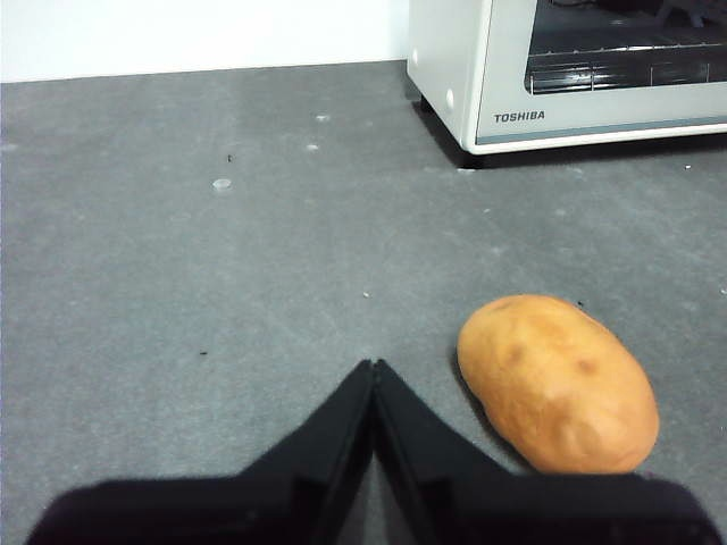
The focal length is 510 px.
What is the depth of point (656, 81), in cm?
39.9
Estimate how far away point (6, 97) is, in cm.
60.0
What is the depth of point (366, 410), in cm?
10.6
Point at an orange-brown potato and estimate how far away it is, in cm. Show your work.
Location: (559, 383)
Opposite edges: (480, 308), (638, 465)
Apparent size = sqrt((638 - 480)**2 + (465 - 308)**2) = 223 px
True size ~ 9.0 cm
Distance = focal length * true size / apparent size = 510 * 9.0 / 223 = 20.6 cm
